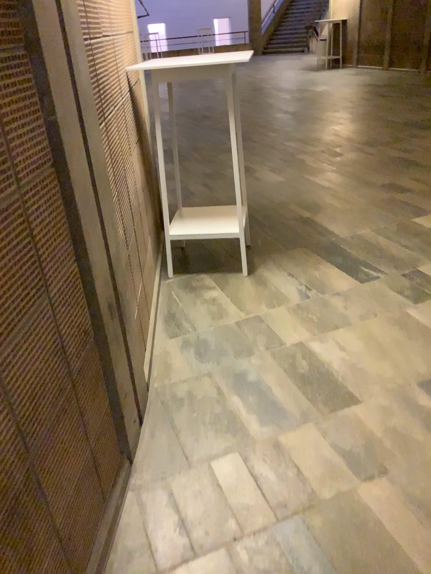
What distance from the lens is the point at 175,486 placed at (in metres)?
1.58

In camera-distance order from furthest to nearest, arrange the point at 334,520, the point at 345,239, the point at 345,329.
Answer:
the point at 345,239, the point at 345,329, the point at 334,520

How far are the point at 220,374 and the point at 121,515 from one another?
75 centimetres

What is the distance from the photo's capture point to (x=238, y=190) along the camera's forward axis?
2938 mm

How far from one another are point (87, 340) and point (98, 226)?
37 centimetres

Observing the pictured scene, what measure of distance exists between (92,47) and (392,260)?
2.06m

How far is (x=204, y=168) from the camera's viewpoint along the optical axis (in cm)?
481

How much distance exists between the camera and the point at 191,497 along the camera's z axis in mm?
1541

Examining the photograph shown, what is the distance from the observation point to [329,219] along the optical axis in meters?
3.54

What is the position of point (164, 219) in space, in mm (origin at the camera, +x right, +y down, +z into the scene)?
(-295, -356, 2773)

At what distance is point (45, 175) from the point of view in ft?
3.60

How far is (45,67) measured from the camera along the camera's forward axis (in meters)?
1.11

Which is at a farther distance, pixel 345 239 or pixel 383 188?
pixel 383 188

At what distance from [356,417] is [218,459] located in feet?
1.81

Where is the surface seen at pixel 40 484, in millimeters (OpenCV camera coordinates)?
(-383, 448, 1047)

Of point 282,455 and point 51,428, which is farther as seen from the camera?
point 282,455

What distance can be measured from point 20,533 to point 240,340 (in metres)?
1.44

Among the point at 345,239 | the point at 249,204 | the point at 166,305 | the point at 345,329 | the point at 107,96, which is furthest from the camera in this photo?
the point at 249,204

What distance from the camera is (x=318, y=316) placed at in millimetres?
2408

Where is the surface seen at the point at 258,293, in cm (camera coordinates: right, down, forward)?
(24, 7, 265)

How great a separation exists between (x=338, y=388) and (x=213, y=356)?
579 mm

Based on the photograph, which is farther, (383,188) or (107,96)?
(383,188)

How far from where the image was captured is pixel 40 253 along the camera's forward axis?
106 centimetres
